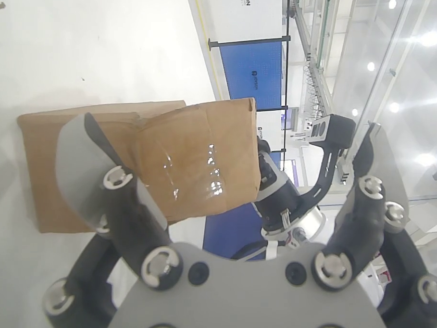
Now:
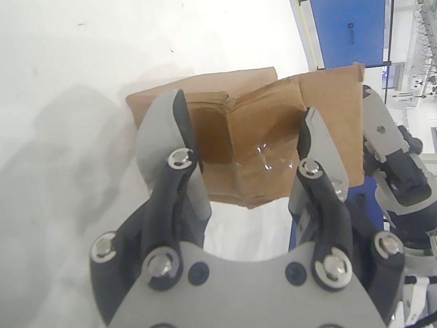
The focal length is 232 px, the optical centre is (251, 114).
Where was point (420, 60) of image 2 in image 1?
[310, 106]
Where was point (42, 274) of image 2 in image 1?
out of view
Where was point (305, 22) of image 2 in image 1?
[214, 66]
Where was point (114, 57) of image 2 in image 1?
[22, 79]
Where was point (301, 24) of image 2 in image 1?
[211, 67]
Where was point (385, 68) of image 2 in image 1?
[283, 111]
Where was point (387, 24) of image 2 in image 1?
[283, 74]
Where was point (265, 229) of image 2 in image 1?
hidden
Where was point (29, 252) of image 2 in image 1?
out of view
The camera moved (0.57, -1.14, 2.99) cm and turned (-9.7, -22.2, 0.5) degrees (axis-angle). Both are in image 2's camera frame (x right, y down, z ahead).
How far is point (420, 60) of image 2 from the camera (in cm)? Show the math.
Same point in image 1: (310, 106)
Lens distortion: too large to triangulate
Depth ≈ 564.7 cm
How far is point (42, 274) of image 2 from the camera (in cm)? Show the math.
Same point in image 1: out of view, so can't triangulate
Depth ≈ 10.9 cm
